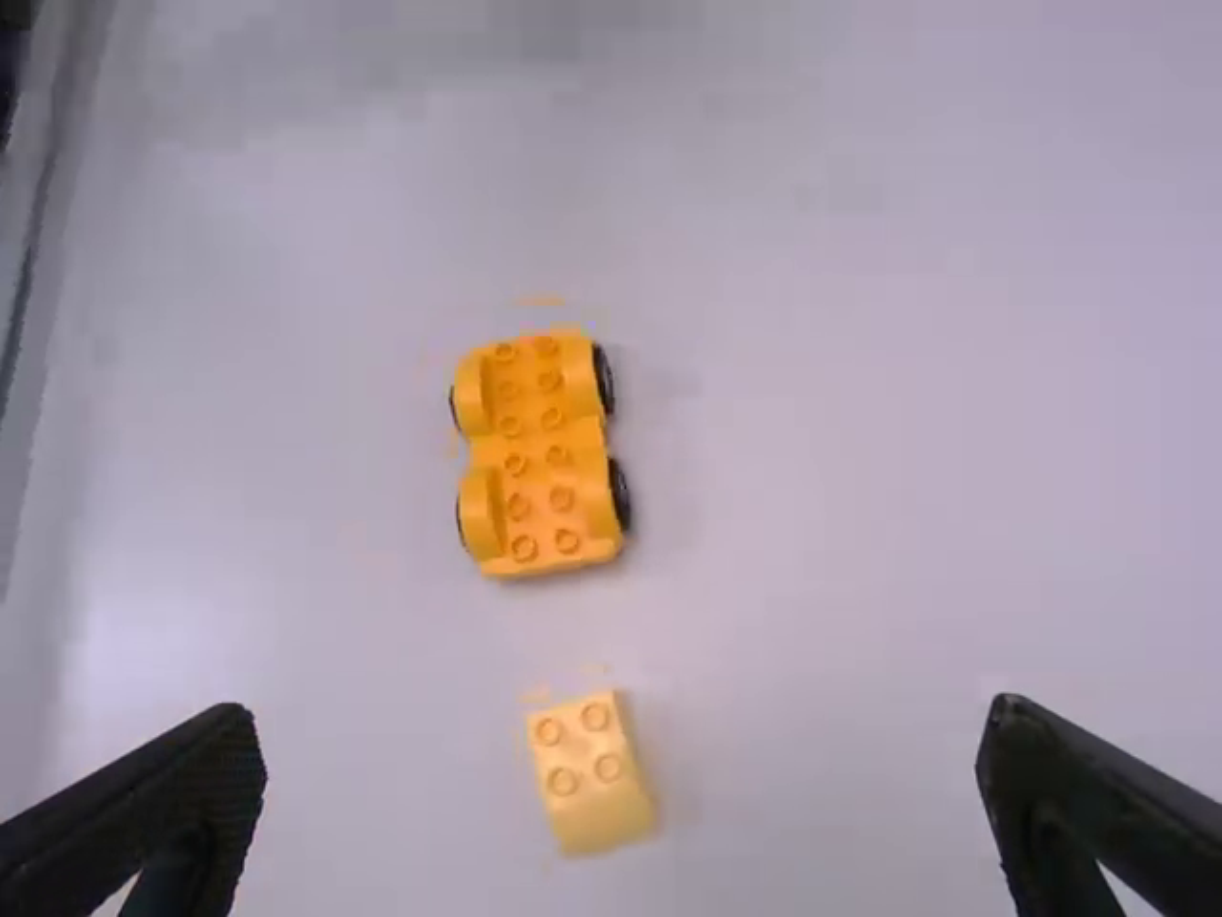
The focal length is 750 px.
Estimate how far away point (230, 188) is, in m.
0.380
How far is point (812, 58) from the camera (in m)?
0.342
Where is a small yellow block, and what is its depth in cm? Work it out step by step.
Position in the image: (592, 784)
Edge pixels: (568, 704), (611, 847)
Apparent span = sqrt((611 - 568)^2 + (847 - 704)^2) = 149 px
Physical span: about 4.7 cm
Depth = focal length * physical span / apparent span = 750 * 4.7 / 149 = 23.7 cm
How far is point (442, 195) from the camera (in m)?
0.354
